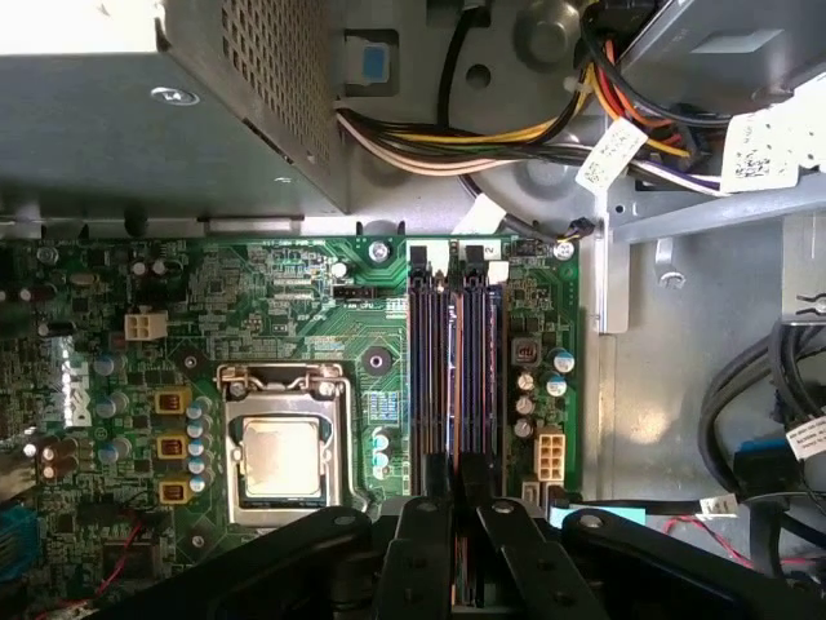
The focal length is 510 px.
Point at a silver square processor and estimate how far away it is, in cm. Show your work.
Pixel: (282, 446)
Edges: (282, 417), (282, 496)
Size in the image = 496 - 417 = 79 px
Real size ≈ 3.2 cm
Distance from the camera = focal length × real size / size in the image = 510 × 3.2 / 79 = 20.7 cm
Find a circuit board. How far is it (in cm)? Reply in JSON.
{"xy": [136, 342], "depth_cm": 20.4}
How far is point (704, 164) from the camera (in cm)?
18.6
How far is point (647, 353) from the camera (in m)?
0.220
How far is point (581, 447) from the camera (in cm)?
21.6
